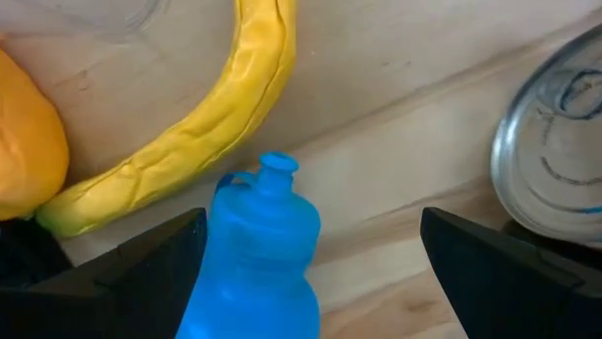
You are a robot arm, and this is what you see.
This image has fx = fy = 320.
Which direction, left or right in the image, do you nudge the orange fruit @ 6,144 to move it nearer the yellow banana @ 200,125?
Right
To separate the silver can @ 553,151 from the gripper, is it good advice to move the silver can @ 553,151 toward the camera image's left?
No
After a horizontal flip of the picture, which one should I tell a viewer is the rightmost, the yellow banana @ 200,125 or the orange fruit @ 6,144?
The orange fruit
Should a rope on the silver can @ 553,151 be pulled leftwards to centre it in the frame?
Yes
